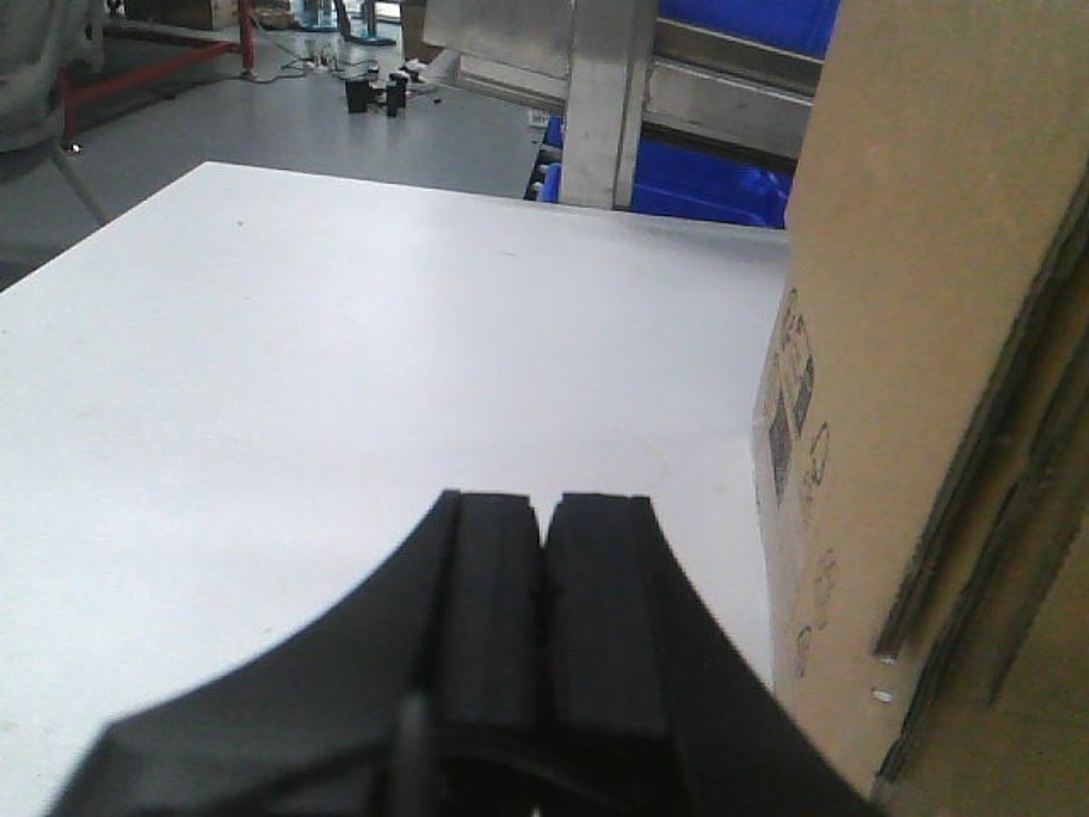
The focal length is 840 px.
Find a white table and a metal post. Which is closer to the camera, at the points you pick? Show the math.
White table: pixel (341, 377), depth ≈ 46.5 cm
Metal post: pixel (606, 104), depth ≈ 70.8 cm
Comparison: 46.5 < 70.8
Answer: white table
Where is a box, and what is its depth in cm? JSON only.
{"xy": [928, 341], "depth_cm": 17.0}
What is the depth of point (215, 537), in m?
0.347
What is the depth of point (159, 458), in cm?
38.7
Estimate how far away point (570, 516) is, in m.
0.100
